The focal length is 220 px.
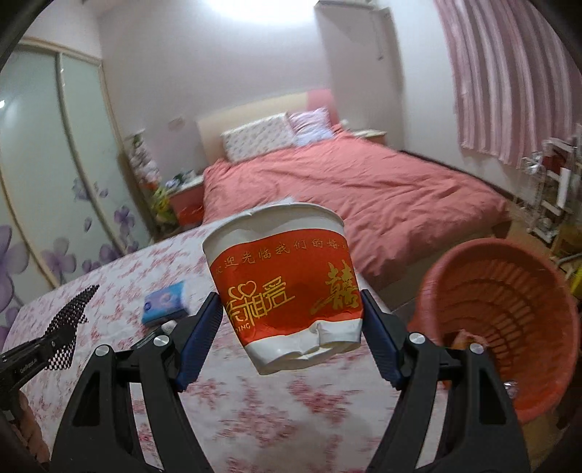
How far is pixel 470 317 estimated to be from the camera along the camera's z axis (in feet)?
0.989

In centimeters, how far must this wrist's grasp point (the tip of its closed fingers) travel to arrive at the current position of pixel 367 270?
53.4

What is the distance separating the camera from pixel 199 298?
0.273 m

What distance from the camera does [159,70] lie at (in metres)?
1.461

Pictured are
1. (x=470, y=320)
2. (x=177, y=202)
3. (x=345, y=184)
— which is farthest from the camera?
(x=177, y=202)

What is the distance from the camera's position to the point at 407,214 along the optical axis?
29.19 inches

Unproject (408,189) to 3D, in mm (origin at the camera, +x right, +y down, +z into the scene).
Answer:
(547, -223, 930)

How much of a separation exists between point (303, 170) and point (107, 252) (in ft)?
5.103

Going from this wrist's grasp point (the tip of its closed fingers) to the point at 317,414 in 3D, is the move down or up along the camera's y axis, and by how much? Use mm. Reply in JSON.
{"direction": "down", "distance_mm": 103}

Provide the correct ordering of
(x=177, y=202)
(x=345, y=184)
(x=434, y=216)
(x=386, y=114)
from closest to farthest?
(x=434, y=216), (x=345, y=184), (x=177, y=202), (x=386, y=114)

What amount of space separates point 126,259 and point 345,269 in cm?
50.8

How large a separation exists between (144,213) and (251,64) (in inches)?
74.71

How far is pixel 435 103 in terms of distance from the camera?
1867 mm

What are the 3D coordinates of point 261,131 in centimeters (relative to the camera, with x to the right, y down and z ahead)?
(-28.4, -99.0, 193.6)

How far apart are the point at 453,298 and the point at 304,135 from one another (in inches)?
81.07

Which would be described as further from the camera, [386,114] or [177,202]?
[386,114]

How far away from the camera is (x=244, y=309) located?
9.3 centimetres

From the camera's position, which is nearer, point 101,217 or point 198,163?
point 101,217

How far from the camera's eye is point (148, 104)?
160.3 centimetres

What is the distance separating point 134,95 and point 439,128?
11.043 feet

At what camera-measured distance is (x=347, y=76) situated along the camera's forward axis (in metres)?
2.053

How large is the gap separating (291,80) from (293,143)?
2.473 ft

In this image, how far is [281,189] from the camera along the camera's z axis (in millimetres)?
1217

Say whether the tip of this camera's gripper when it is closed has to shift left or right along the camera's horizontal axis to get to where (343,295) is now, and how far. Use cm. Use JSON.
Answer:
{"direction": "right", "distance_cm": 2.3}

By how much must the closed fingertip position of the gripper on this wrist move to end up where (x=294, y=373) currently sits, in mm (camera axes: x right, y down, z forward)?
(1, 83, 42)

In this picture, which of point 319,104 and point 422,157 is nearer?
point 319,104

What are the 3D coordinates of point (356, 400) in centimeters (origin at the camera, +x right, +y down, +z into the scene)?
(5.1, 13.0, 13.8)
